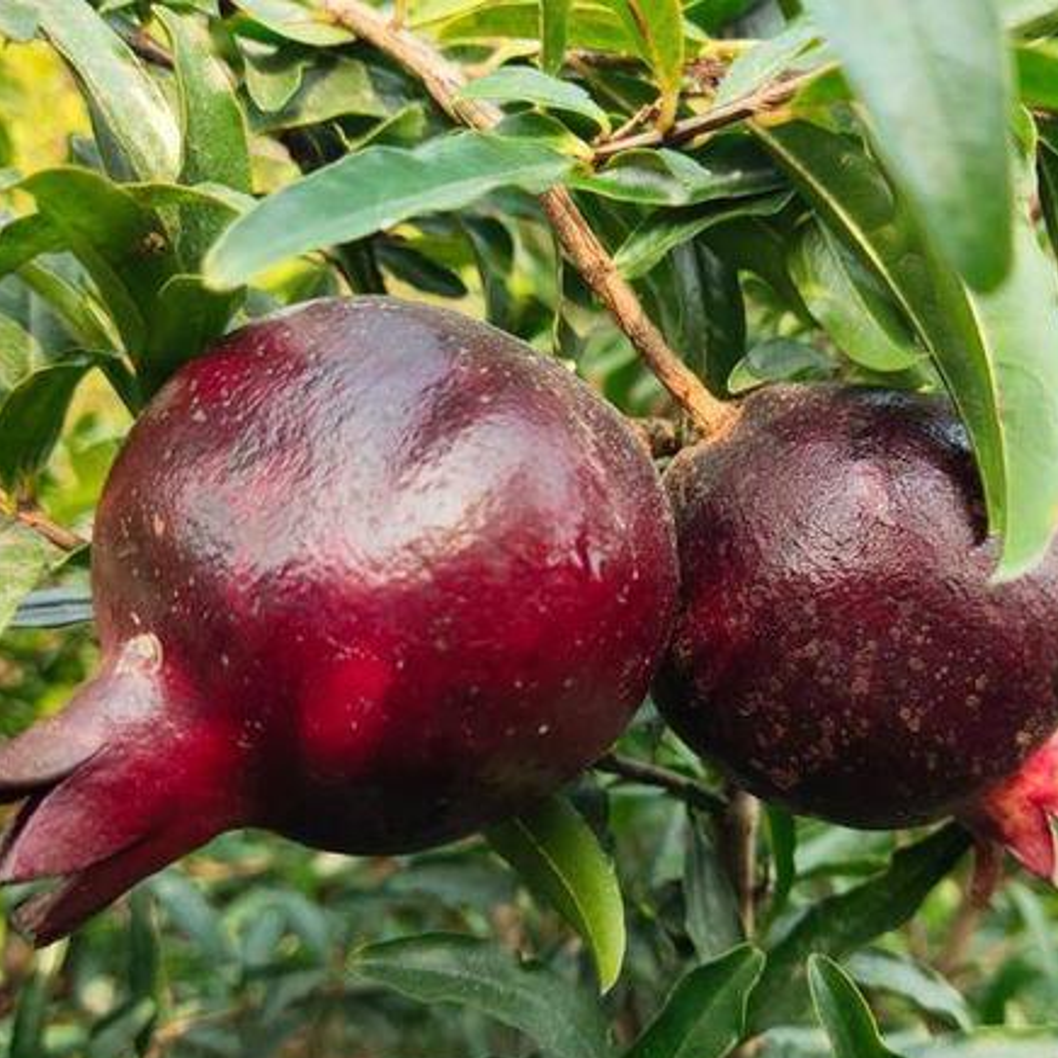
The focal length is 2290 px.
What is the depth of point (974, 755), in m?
0.33
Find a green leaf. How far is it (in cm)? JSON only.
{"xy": [967, 336], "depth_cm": 29.5}
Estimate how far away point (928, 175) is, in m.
0.22
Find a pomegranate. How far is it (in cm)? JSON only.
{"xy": [338, 605], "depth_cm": 28.4}
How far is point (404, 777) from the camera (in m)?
0.29
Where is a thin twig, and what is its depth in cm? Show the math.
Pixel: (712, 117)
Edges: (595, 158), (826, 69)
Apparent span = sqrt((826 - 595)^2 + (158 - 69)^2) = 248 px
Actual span ≈ 3.4 cm
Depth = focal length * actual span / apparent span = 2290 * 3.4 / 248 = 31.4 cm
